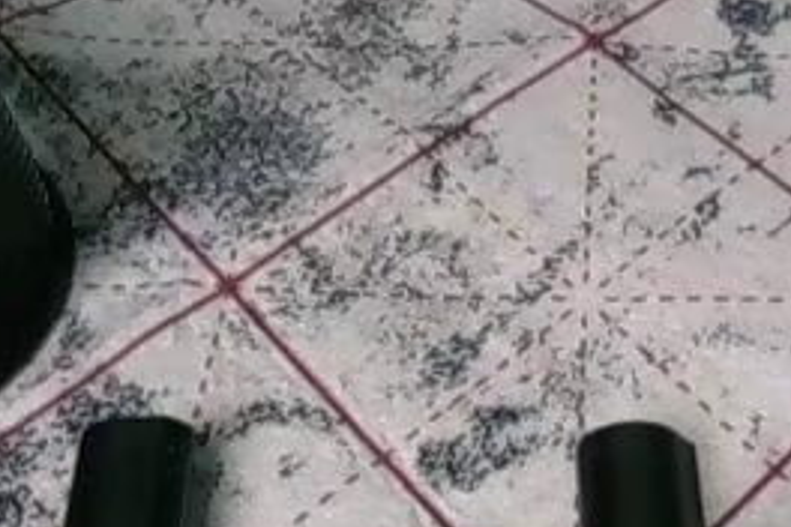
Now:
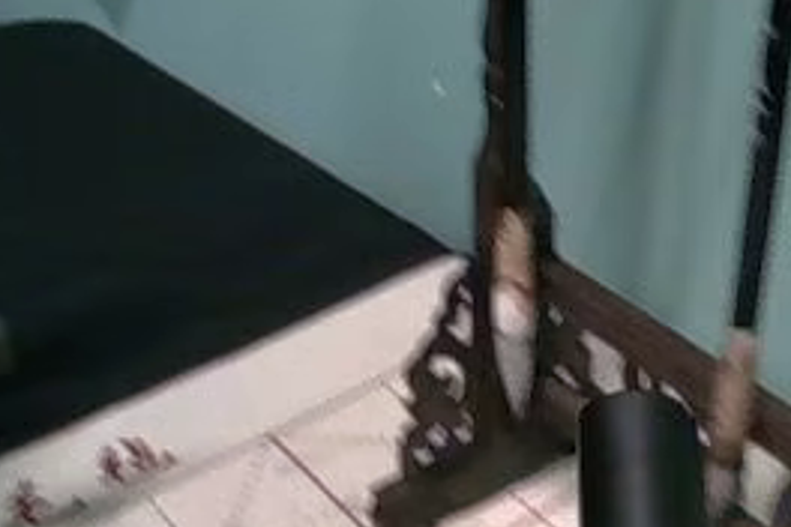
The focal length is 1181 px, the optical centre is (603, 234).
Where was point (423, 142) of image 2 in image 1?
out of view
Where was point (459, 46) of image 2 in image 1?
out of view
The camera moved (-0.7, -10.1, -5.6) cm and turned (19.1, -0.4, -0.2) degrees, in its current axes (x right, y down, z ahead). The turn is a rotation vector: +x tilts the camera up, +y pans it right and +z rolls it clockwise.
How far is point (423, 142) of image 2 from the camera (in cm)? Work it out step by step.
Match in image 1: out of view, so can't triangulate
Depth ~ 55.8 cm
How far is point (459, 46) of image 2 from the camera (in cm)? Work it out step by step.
Match in image 1: out of view, so can't triangulate
Depth ~ 51.5 cm
